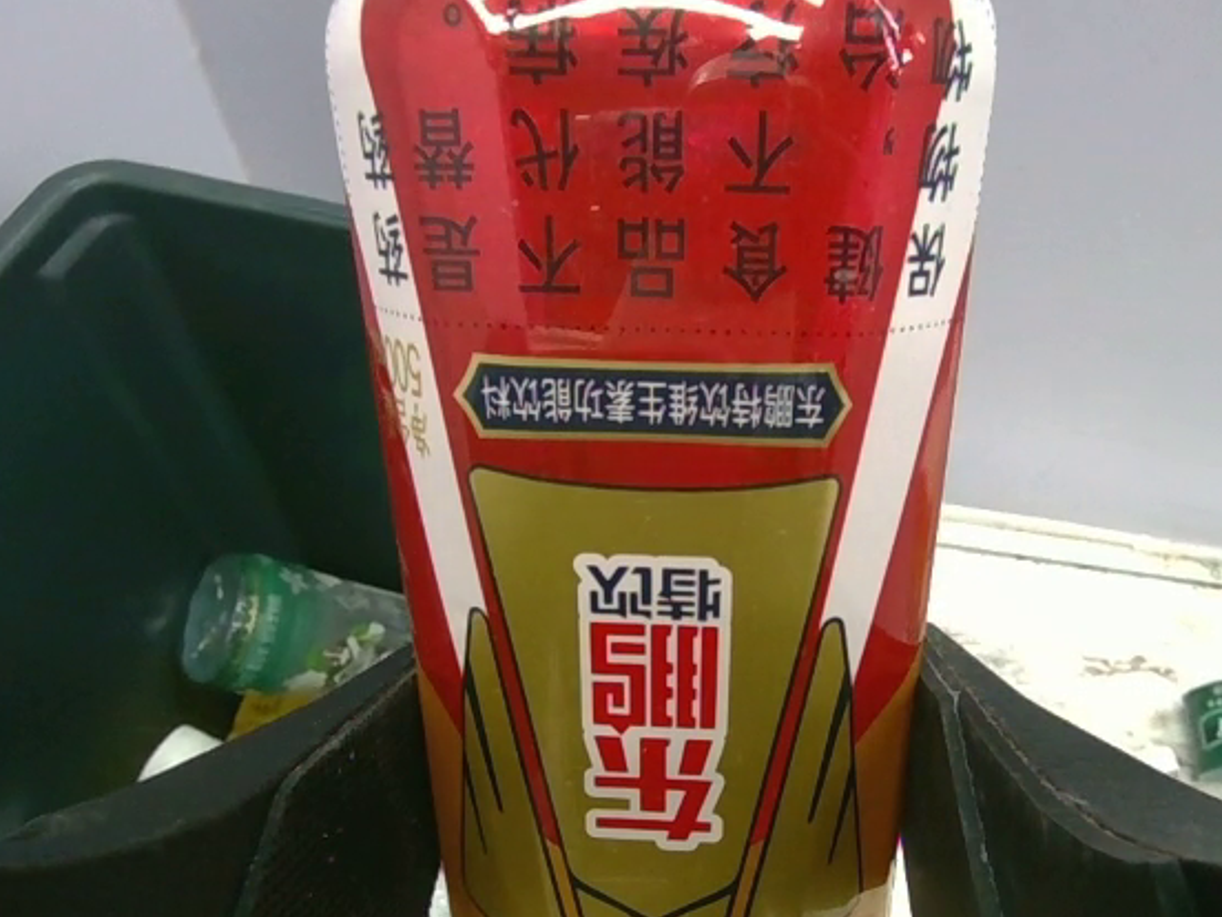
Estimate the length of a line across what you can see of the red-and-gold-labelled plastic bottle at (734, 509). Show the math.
True span ≈ 5.8 cm
Opposite edges: (395, 509), (939, 509)
Apparent span = 939 − 395 = 544 px
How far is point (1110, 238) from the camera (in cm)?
50.4
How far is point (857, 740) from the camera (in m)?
0.110
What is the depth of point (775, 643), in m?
0.102
